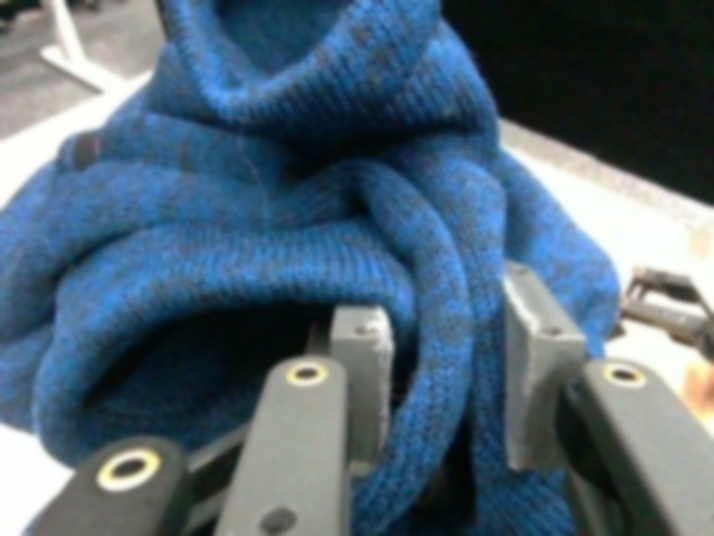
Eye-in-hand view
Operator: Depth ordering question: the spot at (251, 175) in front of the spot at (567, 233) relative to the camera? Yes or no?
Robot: yes
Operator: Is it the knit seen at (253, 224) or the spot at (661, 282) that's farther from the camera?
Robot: the spot at (661, 282)
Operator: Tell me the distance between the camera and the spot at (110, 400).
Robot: 0.098 meters
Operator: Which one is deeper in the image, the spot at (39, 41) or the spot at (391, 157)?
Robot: the spot at (39, 41)
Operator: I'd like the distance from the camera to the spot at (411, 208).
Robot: 0.089 meters
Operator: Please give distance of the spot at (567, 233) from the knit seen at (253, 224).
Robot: 0.078 meters
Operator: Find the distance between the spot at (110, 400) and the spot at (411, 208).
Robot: 0.069 meters
